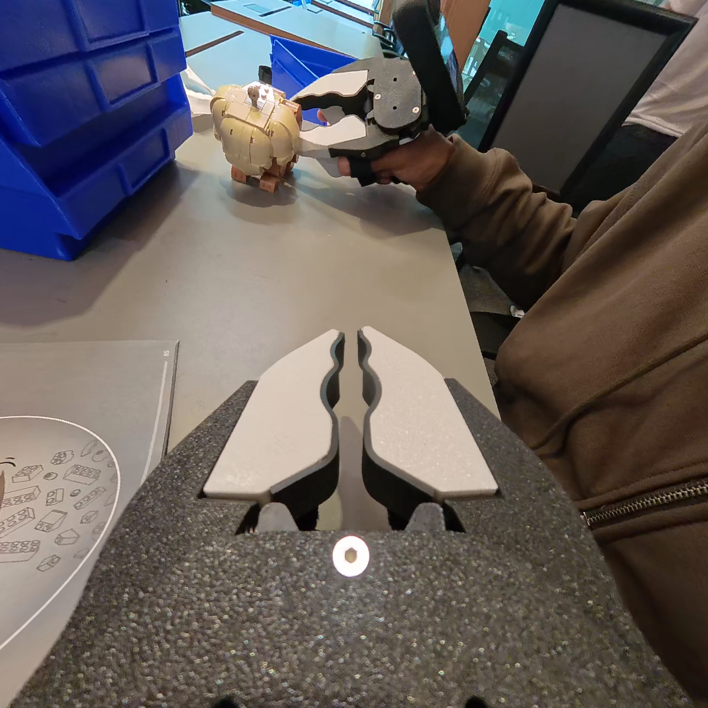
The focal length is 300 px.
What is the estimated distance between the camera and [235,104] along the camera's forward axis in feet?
0.858

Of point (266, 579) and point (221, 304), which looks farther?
point (221, 304)

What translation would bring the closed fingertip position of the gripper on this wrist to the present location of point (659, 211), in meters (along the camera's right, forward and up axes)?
(0.221, 0.071, 0.093)

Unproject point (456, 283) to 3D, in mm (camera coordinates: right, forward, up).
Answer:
(107, 312, 74)

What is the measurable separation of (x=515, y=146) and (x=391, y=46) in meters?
3.676

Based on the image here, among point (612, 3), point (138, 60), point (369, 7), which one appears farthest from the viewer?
point (369, 7)

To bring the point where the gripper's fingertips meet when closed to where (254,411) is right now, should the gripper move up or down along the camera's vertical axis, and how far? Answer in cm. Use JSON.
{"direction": "down", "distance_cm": 2.6}

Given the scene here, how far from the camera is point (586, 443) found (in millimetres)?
187

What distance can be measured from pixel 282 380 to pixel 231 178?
323mm

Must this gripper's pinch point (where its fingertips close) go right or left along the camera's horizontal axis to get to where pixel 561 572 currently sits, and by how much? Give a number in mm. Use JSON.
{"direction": "right", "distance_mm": 36}

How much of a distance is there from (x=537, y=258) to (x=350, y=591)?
0.427 m

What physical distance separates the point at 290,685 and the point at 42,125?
236 millimetres

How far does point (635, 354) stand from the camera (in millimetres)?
179

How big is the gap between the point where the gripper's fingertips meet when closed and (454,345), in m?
0.139

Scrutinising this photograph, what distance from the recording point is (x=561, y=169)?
0.691 metres

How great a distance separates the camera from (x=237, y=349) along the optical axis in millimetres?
195

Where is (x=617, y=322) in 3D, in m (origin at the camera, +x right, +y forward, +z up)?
(0.177, 0.199, 0.021)

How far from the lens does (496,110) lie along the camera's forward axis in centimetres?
67.5

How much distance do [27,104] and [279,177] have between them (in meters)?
0.212

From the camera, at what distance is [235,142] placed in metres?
0.268

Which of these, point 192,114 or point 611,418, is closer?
point 611,418

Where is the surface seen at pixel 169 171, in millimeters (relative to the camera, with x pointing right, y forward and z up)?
(-187, 302, 186)

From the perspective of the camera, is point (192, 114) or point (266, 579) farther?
point (192, 114)

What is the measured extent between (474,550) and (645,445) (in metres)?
0.173

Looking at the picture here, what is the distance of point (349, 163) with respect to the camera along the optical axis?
0.320 m

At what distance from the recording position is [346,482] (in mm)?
162

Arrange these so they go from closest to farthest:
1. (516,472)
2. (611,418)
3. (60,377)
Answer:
(516,472) → (60,377) → (611,418)
